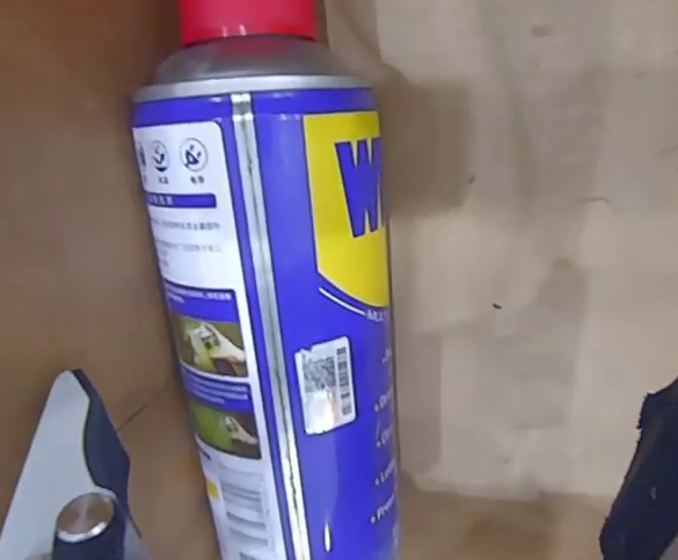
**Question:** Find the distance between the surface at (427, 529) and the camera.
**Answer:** 8.7 inches.

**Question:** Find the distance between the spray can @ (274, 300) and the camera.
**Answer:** 5.4 inches.

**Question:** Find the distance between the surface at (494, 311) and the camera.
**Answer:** 7.4 inches.

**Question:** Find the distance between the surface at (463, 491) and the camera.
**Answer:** 8.3 inches.

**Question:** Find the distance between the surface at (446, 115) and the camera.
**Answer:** 6.8 inches.

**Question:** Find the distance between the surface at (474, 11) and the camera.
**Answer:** 6.5 inches.

